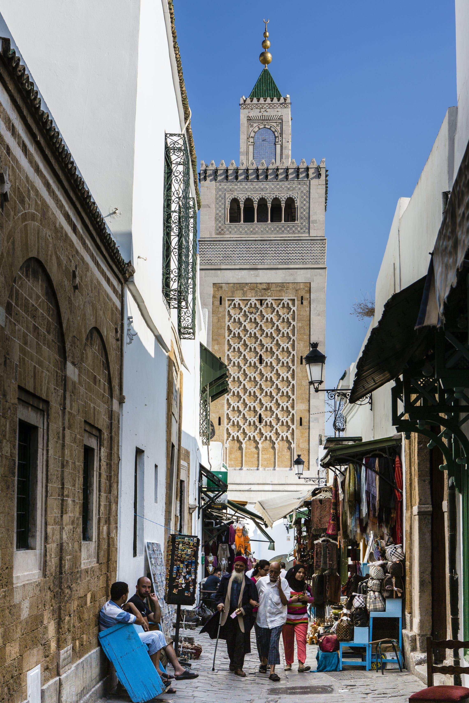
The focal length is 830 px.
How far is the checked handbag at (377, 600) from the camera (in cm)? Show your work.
Edge pixels: (375, 591), (375, 611)
Actual span ≈ 22.9 cm
Span in the image = 611 - 591 = 20 px
Distance from the camera = focal length × actual span / span in the image = 830 × 22.9 / 20 = 950.4 cm
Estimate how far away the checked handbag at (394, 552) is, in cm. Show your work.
Edge pixels: (385, 553), (404, 553)
Actual span ≈ 22.4 cm
Span in the image = 404 - 385 = 19 px
Distance from the camera = focal length × actual span / span in the image = 830 × 22.4 / 19 = 978.5 cm
